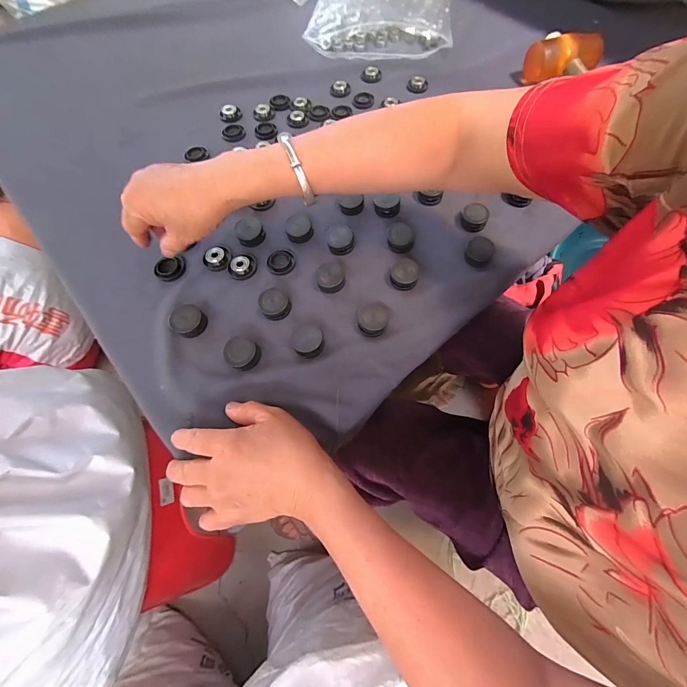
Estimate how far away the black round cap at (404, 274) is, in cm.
38.8
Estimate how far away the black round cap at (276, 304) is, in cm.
37.5
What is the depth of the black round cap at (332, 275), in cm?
38.8
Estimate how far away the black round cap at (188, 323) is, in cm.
36.8
